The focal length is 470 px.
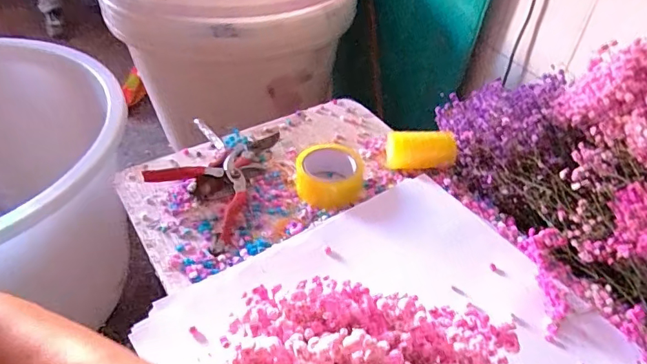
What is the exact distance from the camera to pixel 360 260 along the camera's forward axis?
621 mm

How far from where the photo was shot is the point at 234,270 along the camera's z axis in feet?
1.955

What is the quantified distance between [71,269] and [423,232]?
69.2 centimetres

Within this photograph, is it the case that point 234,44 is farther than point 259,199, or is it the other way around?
point 234,44

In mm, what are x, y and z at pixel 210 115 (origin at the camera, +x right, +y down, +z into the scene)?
(-310, -182, 1291)

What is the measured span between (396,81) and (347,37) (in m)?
0.210

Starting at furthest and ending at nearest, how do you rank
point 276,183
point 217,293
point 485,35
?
1. point 485,35
2. point 276,183
3. point 217,293

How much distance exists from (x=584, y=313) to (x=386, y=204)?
0.951ft

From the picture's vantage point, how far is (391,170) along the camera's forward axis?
0.784 m

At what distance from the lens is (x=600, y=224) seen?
62.5 centimetres

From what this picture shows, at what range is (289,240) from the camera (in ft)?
2.087

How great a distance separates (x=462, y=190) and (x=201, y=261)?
410 mm

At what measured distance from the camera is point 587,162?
26.31 inches

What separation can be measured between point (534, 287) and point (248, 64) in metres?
0.862

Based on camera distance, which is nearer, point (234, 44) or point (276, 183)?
point (276, 183)

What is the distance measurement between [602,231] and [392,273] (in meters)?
0.288

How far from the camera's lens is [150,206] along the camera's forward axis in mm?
707

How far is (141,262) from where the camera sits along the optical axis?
932 millimetres

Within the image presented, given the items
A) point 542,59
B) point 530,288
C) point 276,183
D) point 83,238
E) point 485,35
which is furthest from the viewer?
point 485,35

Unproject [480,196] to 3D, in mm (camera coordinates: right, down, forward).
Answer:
(245, 22, 729)

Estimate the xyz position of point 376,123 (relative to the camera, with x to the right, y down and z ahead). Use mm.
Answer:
(101, -111, 897)

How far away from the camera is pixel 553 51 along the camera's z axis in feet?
3.377

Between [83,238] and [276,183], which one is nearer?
[276,183]
